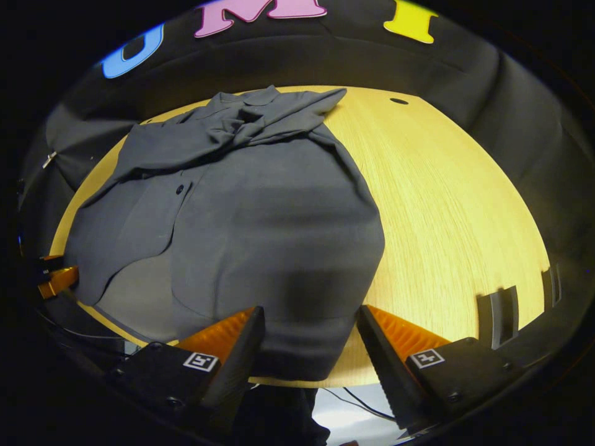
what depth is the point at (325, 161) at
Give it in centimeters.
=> about 22.9 centimetres
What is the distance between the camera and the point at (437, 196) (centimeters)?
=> about 18.8 centimetres
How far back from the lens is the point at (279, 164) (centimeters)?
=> about 23.4 centimetres
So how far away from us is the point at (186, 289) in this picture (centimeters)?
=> about 14.8 centimetres
